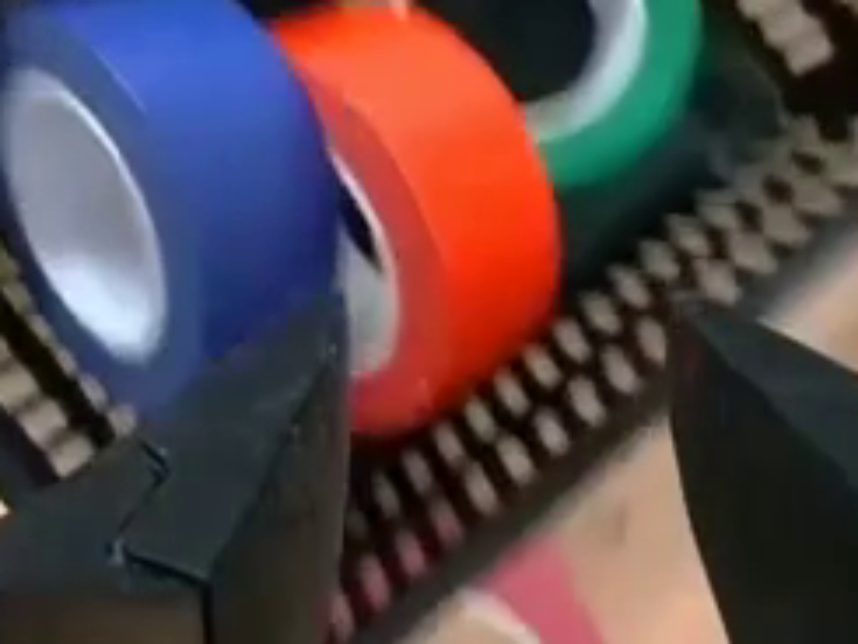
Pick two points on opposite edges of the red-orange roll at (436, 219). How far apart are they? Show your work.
Physical size ≈ 5.7 cm
Edge pixels: (390, 1), (472, 388)
Apparent size = √((472 − 390)² + (388 − 1)²) = 396 px
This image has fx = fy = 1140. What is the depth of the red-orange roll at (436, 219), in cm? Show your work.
Depth = focal length × physical size ÷ apparent size = 1140 × 5.7 ÷ 396 = 16.4 cm
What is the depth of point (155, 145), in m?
0.142
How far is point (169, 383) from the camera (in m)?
0.159
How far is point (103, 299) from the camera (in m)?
0.160
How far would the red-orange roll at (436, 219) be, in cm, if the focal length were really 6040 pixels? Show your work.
Depth = focal length × physical size ÷ apparent size = 6040 × 5.7 ÷ 396 = 86.9 cm
